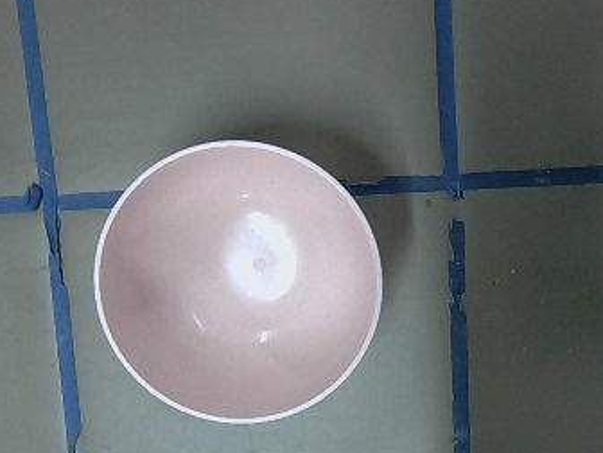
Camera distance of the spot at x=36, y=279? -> 51.5 cm
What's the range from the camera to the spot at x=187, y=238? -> 49.3 cm
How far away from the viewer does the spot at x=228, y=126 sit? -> 49.2 cm
